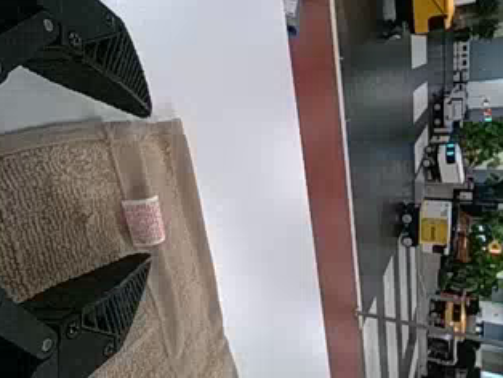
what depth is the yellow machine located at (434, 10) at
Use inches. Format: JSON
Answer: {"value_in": 145.8}
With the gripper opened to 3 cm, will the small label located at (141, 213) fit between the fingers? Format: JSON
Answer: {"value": true}
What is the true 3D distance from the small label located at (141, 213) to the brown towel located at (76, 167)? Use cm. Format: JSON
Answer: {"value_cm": 4.0}
